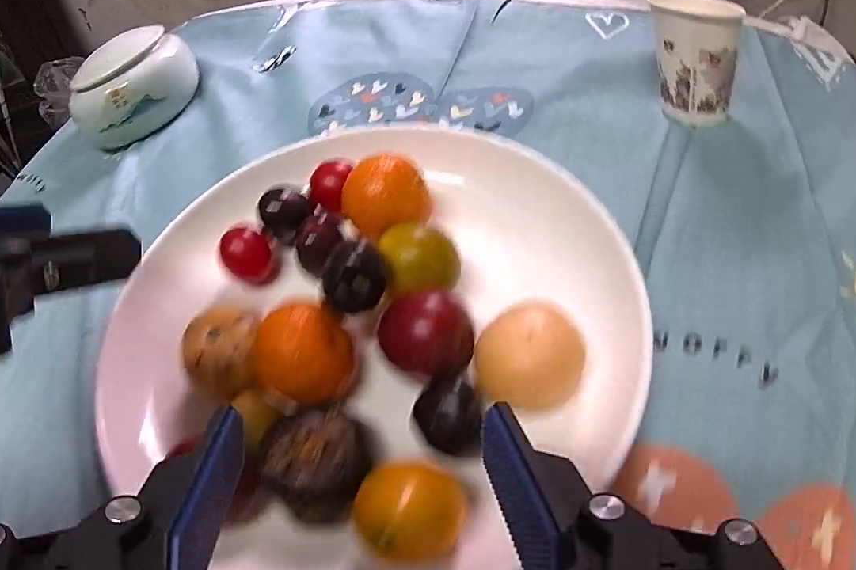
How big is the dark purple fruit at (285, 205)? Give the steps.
Physical span ≈ 2.7 cm
Opposite edges: (268, 232), (296, 189)
Apparent span = √((296 − 268)² + (232 − 189)²) = 51 px
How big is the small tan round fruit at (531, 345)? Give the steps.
Physical span ≈ 4.1 cm
Opposite edges: (519, 408), (540, 302)
Apparent span = √((540 − 519)² + (408 − 302)²) = 108 px
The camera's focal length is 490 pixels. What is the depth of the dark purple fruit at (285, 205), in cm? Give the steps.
Depth = focal length × physical span ÷ apparent span = 490 × 2.7 ÷ 51 = 25.9 cm
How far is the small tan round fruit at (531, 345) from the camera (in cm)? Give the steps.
Depth = focal length × physical span ÷ apparent span = 490 × 4.1 ÷ 108 = 18.6 cm
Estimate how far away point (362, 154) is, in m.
0.276
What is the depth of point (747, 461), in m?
0.144
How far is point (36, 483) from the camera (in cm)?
22.0
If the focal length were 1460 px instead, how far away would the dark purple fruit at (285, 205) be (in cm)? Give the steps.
Depth = focal length × physical span ÷ apparent span = 1460 × 2.7 ÷ 51 = 77.3 cm
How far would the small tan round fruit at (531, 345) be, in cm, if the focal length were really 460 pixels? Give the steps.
Depth = focal length × physical span ÷ apparent span = 460 × 4.1 ÷ 108 = 17.5 cm
